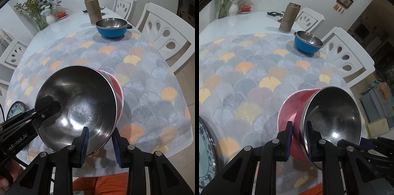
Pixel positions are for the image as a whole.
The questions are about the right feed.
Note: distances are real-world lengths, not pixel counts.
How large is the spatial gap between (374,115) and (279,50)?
6.480 feet

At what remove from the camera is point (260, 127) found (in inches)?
6.70

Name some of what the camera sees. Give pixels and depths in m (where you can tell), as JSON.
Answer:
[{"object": "gold thermos flask", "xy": [288, 18]}, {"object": "red bowl", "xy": [329, 116], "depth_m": 0.155}, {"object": "blue bowl", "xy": [308, 41]}]

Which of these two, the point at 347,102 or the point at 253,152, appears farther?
the point at 347,102

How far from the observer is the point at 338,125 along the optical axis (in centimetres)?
15.3

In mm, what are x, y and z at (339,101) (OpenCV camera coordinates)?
(74, 7, 146)

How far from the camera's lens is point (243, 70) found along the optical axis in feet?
0.70

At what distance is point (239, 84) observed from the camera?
19.4 centimetres

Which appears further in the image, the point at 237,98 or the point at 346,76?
the point at 346,76

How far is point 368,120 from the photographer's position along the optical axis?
1481mm

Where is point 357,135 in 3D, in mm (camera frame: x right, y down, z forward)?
(108, 67, 128)

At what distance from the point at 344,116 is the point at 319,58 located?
0.29 m

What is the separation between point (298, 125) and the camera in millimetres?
100

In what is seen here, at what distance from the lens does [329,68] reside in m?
0.35

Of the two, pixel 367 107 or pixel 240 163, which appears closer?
pixel 240 163

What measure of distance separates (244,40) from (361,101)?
216.4 cm

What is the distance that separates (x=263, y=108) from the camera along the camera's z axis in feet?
0.63

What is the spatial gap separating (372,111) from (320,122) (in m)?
1.91
